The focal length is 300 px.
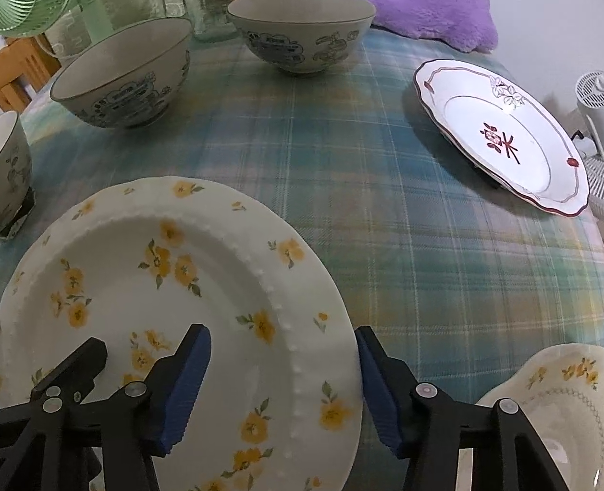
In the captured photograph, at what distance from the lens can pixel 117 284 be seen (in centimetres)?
13.5

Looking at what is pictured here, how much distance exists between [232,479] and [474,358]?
0.131 m

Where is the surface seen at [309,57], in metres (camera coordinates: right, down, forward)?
(0.008, -0.143, 0.193)

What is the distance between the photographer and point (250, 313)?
11.8cm

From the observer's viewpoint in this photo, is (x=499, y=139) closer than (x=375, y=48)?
Yes

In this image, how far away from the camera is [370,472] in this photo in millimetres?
106

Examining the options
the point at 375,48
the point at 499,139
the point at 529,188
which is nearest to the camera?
the point at 529,188

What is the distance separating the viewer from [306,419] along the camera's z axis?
0.089 m

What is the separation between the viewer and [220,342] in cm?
12.2

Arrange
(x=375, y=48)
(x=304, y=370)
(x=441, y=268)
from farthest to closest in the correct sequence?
(x=375, y=48)
(x=441, y=268)
(x=304, y=370)

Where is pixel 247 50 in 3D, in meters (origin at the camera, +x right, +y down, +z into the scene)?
(-0.054, -0.210, 0.265)

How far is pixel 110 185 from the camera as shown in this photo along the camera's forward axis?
0.590 feet

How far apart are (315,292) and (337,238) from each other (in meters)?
0.057

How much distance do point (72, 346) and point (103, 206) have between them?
80 mm

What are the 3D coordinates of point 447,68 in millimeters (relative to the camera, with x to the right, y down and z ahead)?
(134, -160, 209)

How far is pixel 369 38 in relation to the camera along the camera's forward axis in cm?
28.4

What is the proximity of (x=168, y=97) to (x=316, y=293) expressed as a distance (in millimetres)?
186

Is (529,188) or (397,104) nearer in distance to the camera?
(529,188)

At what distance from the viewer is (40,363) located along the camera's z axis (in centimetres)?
10.4

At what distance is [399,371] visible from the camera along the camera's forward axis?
8.4 cm

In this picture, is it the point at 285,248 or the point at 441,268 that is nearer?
the point at 285,248

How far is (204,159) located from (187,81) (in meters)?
0.121

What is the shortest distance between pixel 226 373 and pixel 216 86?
9.20 inches
